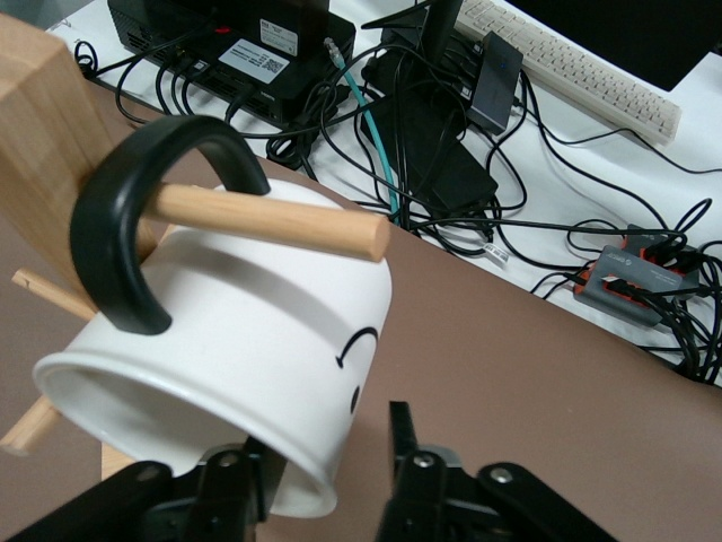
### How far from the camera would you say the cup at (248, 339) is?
I'd say 11.3 centimeters.

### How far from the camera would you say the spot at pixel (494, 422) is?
I'd say 41.4 centimeters.

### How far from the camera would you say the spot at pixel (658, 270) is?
I'd say 48.4 centimeters.

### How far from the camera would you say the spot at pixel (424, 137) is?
I'd say 53.7 centimeters.

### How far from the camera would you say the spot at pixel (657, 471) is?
I'd say 42.0 centimeters.

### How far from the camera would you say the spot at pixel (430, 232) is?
I'd say 51.4 centimeters.

